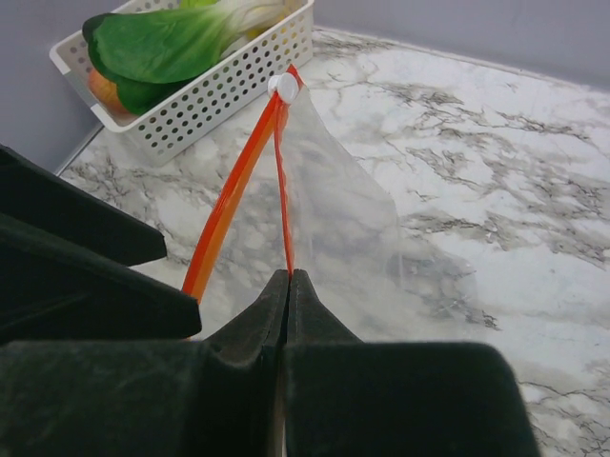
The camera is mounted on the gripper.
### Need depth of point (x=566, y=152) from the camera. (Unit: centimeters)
~41.4 cm

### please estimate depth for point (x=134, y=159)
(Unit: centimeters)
~49.0 cm

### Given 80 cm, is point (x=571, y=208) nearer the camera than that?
yes

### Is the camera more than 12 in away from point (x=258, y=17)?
yes

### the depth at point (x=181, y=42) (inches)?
~15.8 in

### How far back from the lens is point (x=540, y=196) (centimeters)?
~39.4 cm

